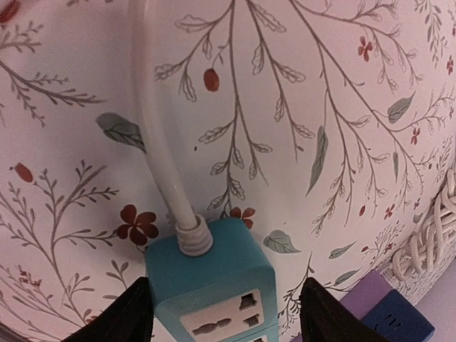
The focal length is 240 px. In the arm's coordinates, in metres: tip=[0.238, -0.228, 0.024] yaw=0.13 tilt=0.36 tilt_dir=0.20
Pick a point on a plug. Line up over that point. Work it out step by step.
Plug: at (214, 296)
Spot straight below the gripper: (226, 292)
Gap right in the picture ≈ -0.007 m
Gap up in the picture ≈ 0.012 m
Picture right, in the arm's axes = (cos(yaw), sin(yaw)) = (cos(0.13), sin(0.13)) = (0.992, 0.130)
Picture up, in the arm's axes = (-sin(yaw), cos(yaw)) = (-0.130, 0.992)
Move = gap right × picture right + gap up × picture up = -0.007 × (0.992, 0.130) + 0.012 × (-0.130, 0.992) = (-0.009, 0.011) m
Target = tip + move = (0.238, -0.228) + (-0.009, 0.011) = (0.229, -0.217) m
Length of the move = √((-0.009)² + 0.011²) = 0.014 m
Lined up to begin with (within 0.02 m)? 0.014 < 0.02, so yes
